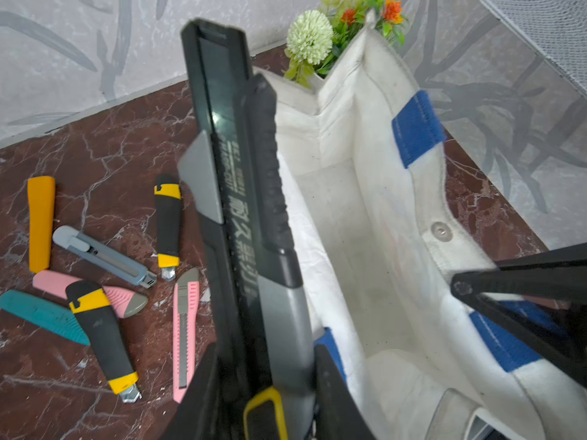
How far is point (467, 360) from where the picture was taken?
~7.4 inches
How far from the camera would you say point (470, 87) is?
~20.8 inches
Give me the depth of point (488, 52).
~18.9 inches
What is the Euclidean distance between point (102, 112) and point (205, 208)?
~19.8 inches
